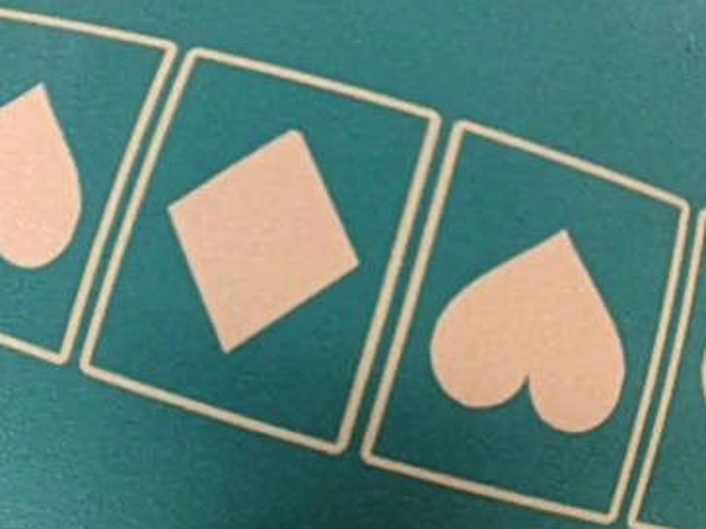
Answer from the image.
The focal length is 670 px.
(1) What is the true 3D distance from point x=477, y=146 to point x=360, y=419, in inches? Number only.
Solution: 1.8
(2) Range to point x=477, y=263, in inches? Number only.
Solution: 4.0
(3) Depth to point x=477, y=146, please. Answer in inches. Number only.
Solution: 4.2
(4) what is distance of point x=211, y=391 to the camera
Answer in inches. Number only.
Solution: 3.9
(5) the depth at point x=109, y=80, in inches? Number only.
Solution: 4.1
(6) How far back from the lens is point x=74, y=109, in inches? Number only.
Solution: 4.1
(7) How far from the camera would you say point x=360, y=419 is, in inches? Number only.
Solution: 3.9
